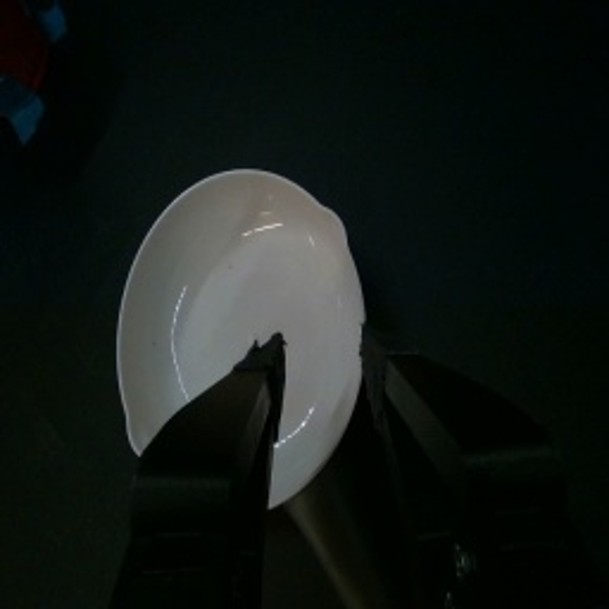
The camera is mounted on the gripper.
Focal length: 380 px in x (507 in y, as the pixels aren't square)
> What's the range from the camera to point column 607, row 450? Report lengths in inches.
7.1 inches
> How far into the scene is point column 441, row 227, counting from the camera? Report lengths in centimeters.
22.0 centimeters
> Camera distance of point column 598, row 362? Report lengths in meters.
0.187 meters
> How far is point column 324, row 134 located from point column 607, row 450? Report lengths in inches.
8.2 inches
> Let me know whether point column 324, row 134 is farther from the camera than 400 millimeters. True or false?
False
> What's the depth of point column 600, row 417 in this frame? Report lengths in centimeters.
18.3 centimeters
